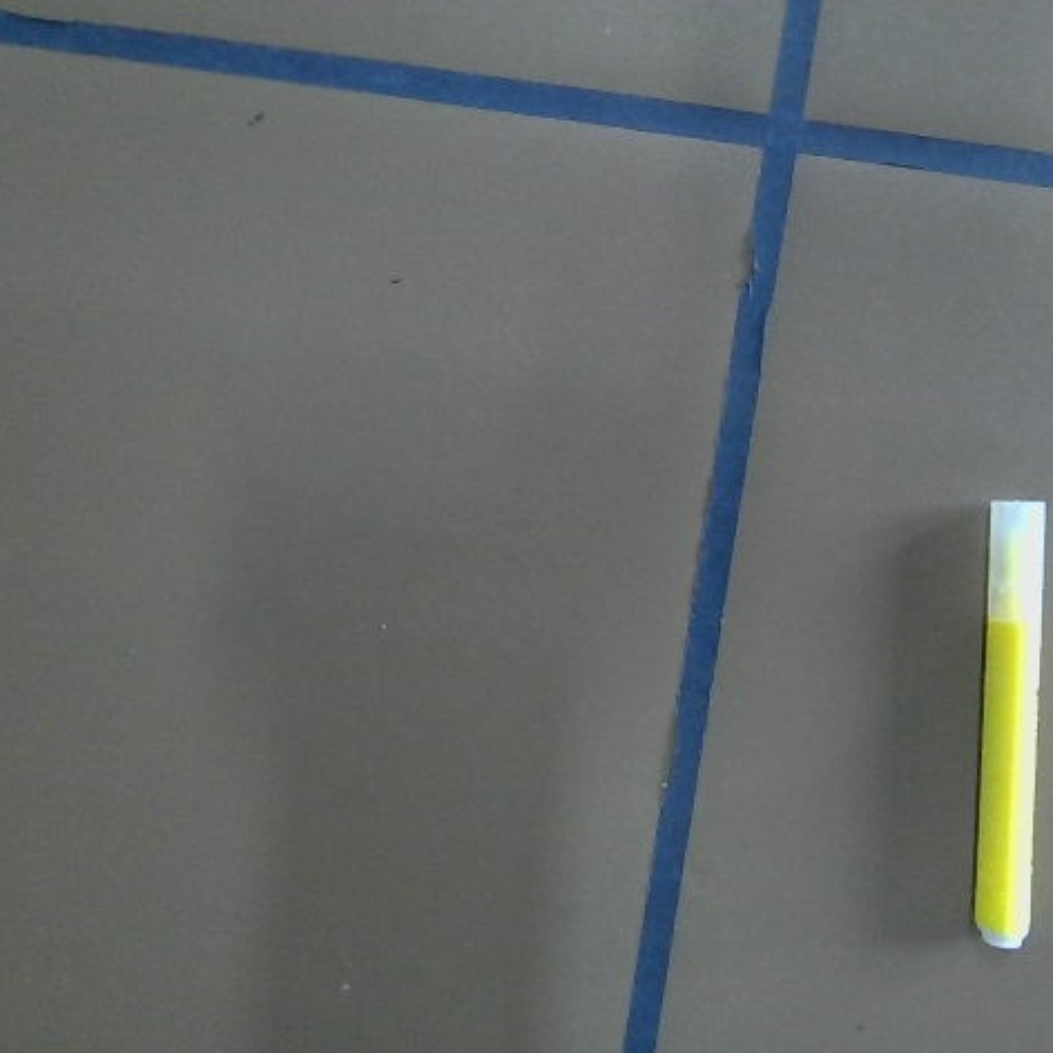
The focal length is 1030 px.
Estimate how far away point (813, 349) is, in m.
0.314
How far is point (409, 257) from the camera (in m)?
0.315
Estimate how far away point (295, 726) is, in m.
0.321
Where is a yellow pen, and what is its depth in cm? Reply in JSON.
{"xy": [1018, 523], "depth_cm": 31.0}
